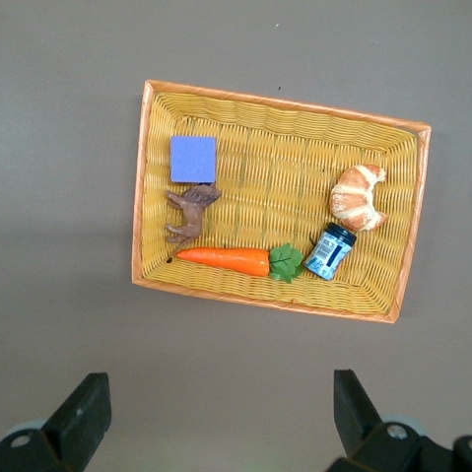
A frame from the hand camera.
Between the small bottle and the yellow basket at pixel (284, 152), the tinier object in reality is the small bottle.
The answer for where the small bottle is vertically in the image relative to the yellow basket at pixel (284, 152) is down.
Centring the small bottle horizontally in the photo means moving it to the left.
